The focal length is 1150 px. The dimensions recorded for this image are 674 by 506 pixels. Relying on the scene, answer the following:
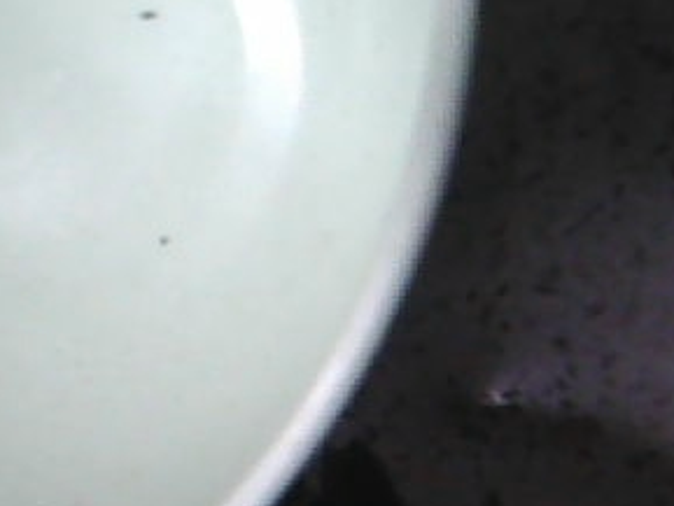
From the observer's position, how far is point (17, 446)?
0.444 ft

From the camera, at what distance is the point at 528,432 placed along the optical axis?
0.447 ft

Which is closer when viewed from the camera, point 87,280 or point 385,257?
point 385,257

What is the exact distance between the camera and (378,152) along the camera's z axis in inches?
4.63

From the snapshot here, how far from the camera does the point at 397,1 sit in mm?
114

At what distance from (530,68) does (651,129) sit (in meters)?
0.02

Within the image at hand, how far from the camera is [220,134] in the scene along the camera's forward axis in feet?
0.48

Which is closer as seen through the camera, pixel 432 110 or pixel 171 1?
pixel 432 110

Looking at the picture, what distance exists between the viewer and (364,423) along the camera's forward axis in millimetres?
142

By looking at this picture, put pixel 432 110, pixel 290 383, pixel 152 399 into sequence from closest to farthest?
pixel 432 110 → pixel 290 383 → pixel 152 399

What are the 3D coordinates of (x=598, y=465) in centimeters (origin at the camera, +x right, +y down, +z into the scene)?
(3.0, 2.4, 13.4)

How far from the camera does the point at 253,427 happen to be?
0.345 ft

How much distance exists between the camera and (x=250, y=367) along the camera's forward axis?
0.13m

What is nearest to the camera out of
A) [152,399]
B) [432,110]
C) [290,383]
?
[432,110]

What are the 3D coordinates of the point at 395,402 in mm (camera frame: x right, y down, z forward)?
(7, 18, 141)

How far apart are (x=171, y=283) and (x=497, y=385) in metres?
0.04

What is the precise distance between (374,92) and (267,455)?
0.05 metres

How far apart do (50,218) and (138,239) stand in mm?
13

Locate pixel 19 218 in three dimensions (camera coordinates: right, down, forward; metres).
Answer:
(-0.042, -0.005, 0.153)

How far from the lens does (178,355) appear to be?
0.451ft

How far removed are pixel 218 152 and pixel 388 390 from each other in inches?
1.45

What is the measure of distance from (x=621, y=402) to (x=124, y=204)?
0.07m

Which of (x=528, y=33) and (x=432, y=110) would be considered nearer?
(x=432, y=110)
